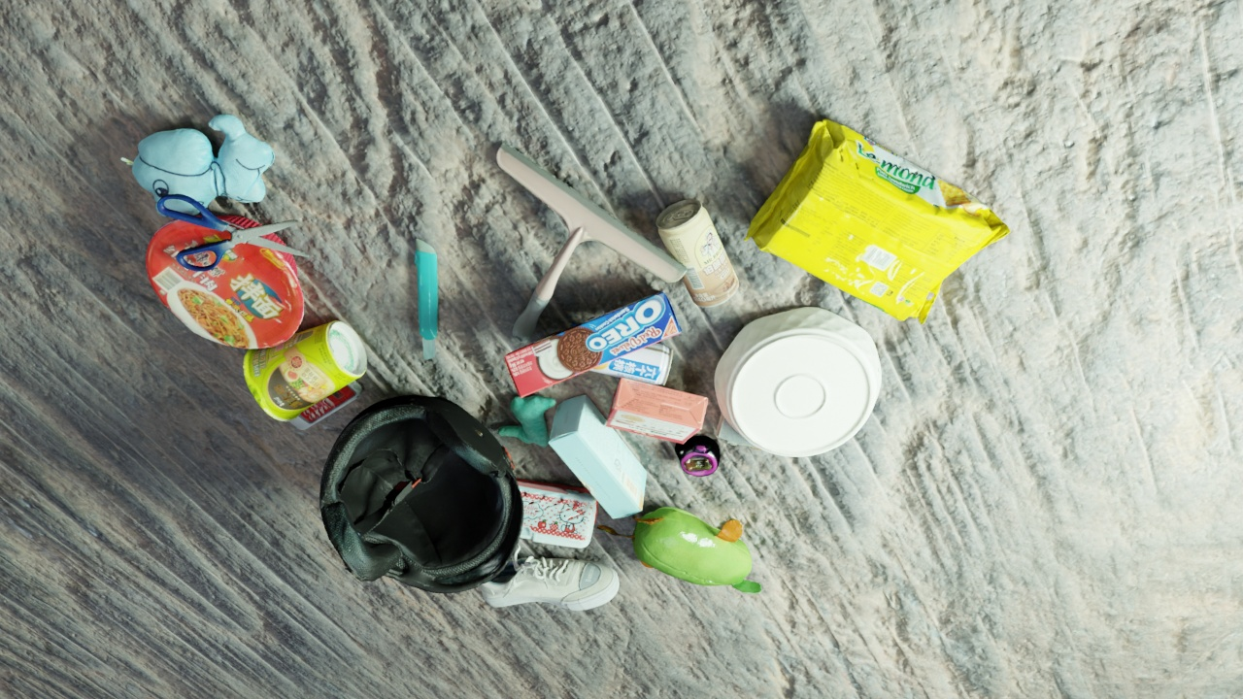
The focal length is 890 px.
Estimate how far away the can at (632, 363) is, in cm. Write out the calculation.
Endpoints: (590, 369), (666, 384)
Physical size ≈ 9.6 cm
Size in pixels = √((666 − 590)² + (384 − 369)²) = 77 px
Depth = focal length × physical size / size in pixels = 890 × 9.6 / 77 = 111.0 cm
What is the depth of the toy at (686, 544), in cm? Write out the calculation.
Endpoints: (627, 536), (751, 560)
Physical size ≈ 18.7 cm
Size in pixels = √((751 − 627)² + (560 − 536)²) = 126 px
Depth = focal length × physical size / size in pixels = 890 × 18.7 / 126 = 132.1 cm
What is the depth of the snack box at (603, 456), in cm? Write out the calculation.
Endpoints: (556, 407), (642, 509)
Physical size ≈ 18.4 cm
Size in pixels = √((642 − 556)² + (509 − 407)²) = 133 px
Depth = focal length × physical size / size in pixels = 890 × 18.4 / 133 = 123.1 cm
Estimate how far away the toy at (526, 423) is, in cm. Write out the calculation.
Endpoints: (496, 430), (548, 441)
Physical size ≈ 7.4 cm
Size in pixels = √((548 − 496)² + (441 − 430)²) = 53 px
Depth = focal length × physical size / size in pixels = 890 × 7.4 / 53 = 124.3 cm
